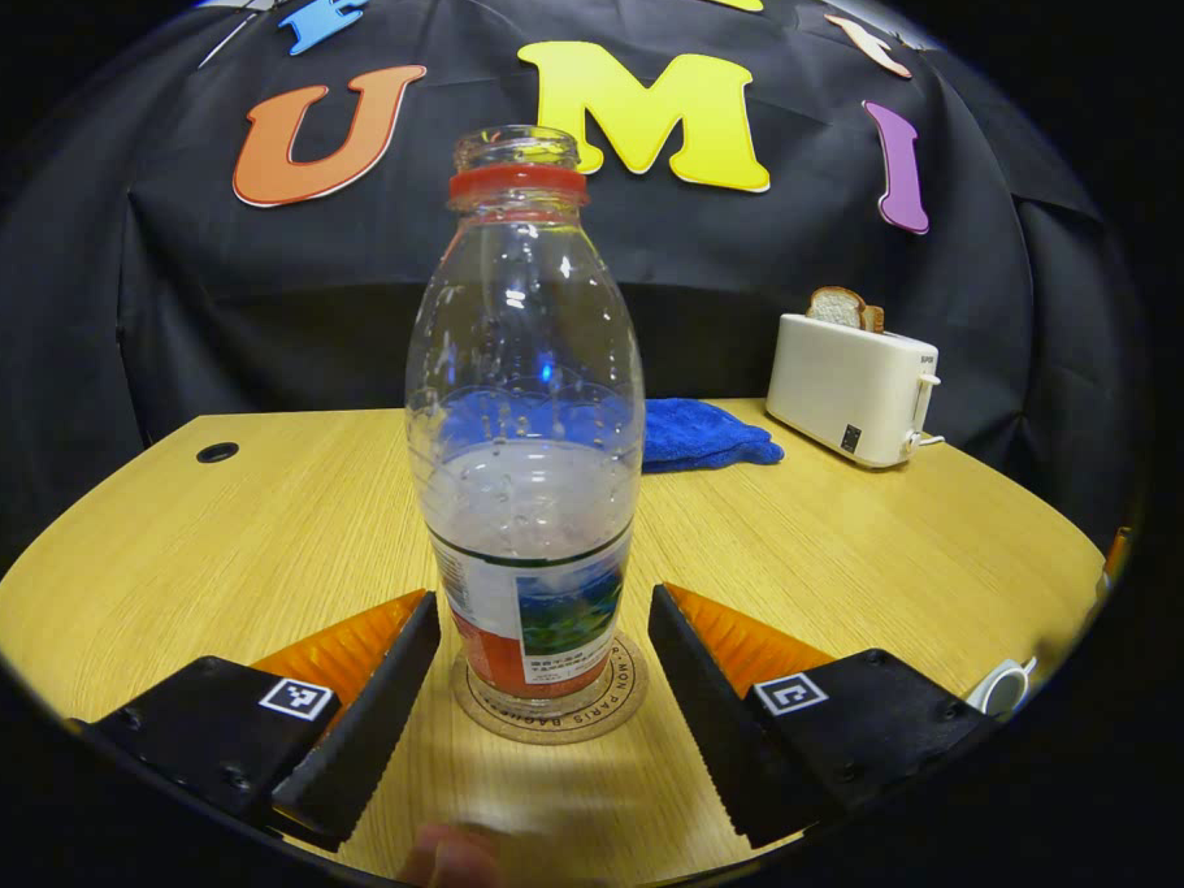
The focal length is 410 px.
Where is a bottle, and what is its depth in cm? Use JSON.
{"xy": [527, 378], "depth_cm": 8.3}
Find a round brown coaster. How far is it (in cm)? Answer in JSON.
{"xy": [589, 720], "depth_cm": 13.3}
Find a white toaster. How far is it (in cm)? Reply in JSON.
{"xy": [855, 378], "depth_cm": 34.6}
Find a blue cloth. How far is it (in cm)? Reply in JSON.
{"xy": [699, 437], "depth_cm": 37.1}
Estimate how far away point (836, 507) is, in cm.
29.1
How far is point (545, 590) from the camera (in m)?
0.099
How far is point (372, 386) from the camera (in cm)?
53.4
